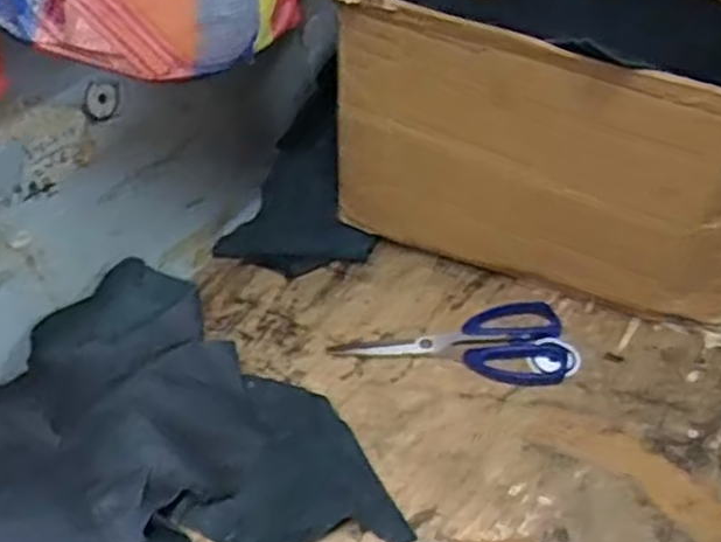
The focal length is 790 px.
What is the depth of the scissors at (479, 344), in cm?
65.0
